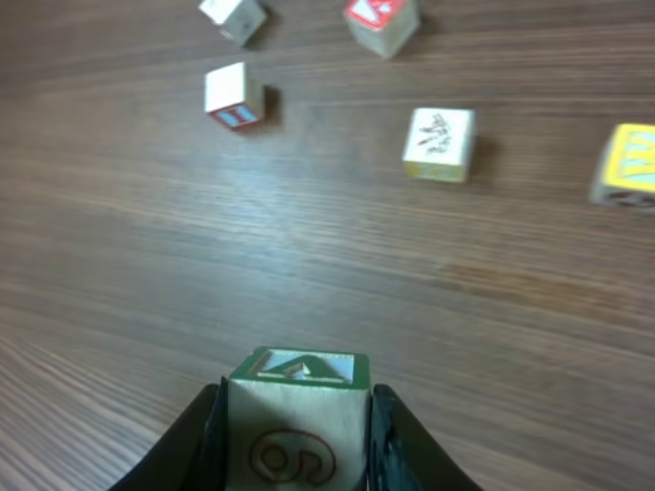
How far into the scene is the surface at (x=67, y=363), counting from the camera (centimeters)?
From where the picture was taken, the surface at (x=67, y=363) is about 33.6 cm away.
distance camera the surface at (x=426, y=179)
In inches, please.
Seen from the camera, the surface at (x=426, y=179) lies at a depth of 10.5 in.
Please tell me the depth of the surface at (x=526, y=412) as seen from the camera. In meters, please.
Relative to the camera, the surface at (x=526, y=412) sits at a depth of 0.225 m.
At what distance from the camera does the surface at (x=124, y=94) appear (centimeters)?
Along the camera's viewing axis, the surface at (x=124, y=94) is 37.4 cm out.
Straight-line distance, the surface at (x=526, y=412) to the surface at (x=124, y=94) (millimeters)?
In the real scene, the surface at (x=526, y=412) and the surface at (x=124, y=94) are separated by 379 mm, point to point.
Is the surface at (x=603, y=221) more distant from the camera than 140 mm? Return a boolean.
true
